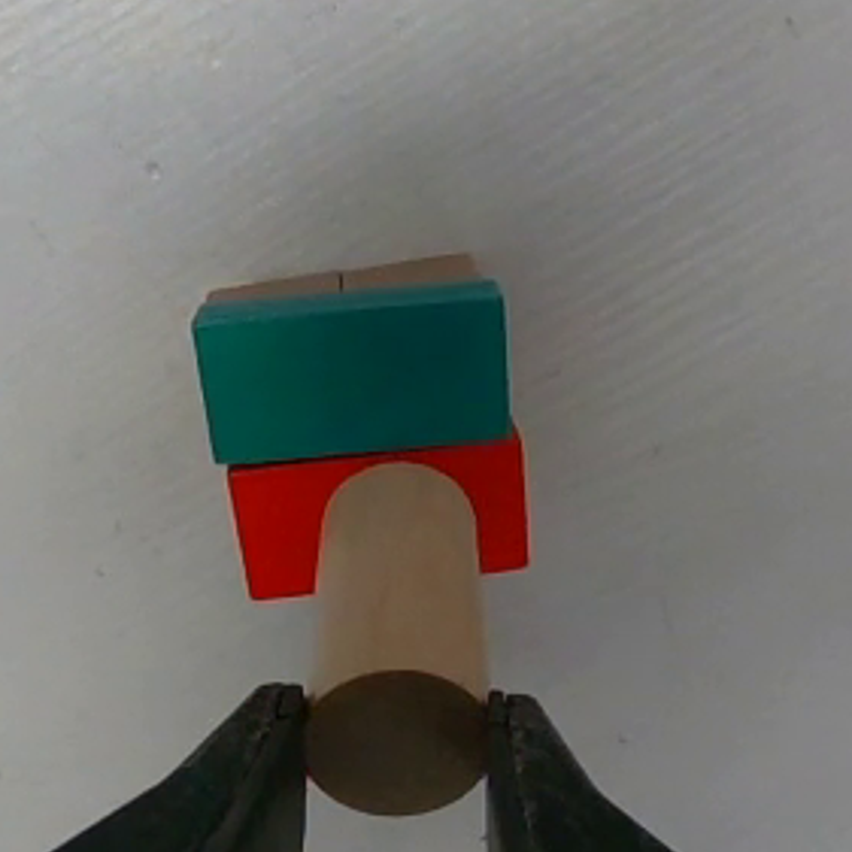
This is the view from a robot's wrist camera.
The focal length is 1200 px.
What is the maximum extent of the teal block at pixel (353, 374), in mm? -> 49 millimeters
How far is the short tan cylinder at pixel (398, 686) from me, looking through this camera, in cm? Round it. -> 14 centimeters
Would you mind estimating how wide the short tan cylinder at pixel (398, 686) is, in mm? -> 20 millimeters
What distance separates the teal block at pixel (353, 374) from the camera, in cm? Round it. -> 19 centimeters
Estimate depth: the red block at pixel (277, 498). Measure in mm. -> 203 millimeters
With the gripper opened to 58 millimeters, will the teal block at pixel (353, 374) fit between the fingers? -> yes
